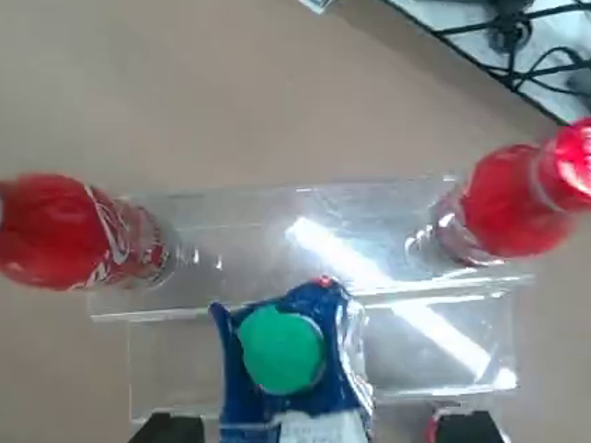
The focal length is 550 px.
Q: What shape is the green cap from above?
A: Round
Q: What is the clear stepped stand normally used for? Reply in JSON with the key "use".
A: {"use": "holding or displaying items at different levels"}
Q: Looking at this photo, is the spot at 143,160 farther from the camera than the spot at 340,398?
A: yes
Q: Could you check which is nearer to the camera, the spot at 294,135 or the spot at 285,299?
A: the spot at 285,299
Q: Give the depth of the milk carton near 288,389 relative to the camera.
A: about 21.2 centimeters
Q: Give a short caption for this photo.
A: Drinks on a clear stepped stand
